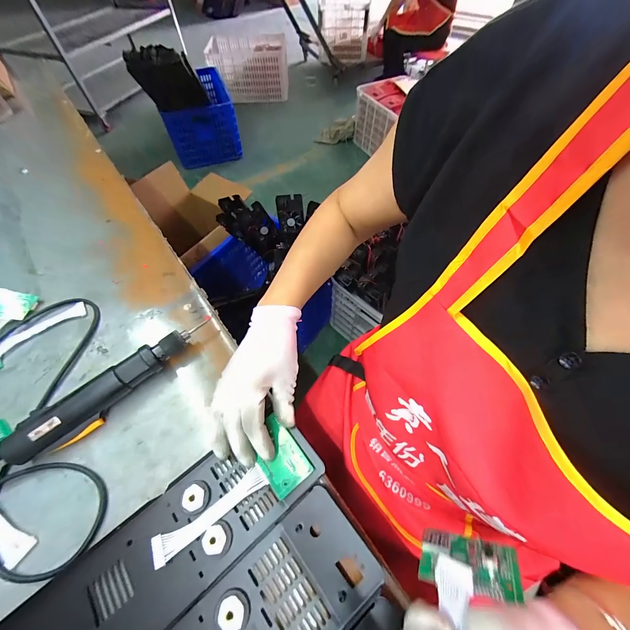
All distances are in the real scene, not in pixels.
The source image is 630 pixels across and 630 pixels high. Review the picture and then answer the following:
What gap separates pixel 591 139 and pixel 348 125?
2.28m

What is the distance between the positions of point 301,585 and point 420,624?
112mm

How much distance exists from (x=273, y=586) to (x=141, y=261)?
477 mm

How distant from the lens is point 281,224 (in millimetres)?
1069

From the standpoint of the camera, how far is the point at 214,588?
0.839ft

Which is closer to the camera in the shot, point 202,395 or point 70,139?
point 202,395

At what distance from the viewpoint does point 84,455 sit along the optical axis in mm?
327

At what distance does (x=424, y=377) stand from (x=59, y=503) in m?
0.41

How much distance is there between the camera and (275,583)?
0.26 m

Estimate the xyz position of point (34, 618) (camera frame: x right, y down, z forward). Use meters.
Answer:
(-0.248, 0.269, 0.248)

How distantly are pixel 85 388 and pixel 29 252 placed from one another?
342 mm

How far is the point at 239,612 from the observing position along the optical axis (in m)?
0.24

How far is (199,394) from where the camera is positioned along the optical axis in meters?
0.36

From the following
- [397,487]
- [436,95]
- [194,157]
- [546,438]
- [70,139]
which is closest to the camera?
[546,438]

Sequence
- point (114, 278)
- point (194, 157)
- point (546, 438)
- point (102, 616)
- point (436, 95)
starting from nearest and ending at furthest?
point (546, 438) < point (436, 95) < point (102, 616) < point (114, 278) < point (194, 157)

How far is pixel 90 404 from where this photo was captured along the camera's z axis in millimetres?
332

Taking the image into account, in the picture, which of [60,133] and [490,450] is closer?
[490,450]

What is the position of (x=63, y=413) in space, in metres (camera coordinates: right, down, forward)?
(-0.289, 0.113, 0.322)

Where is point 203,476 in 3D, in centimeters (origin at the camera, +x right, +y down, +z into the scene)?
(-12.0, 17.4, 30.3)

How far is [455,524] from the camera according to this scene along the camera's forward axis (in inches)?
15.04

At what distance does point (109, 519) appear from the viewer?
0.29 m

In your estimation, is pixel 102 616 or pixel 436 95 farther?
pixel 102 616

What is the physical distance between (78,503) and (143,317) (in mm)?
235
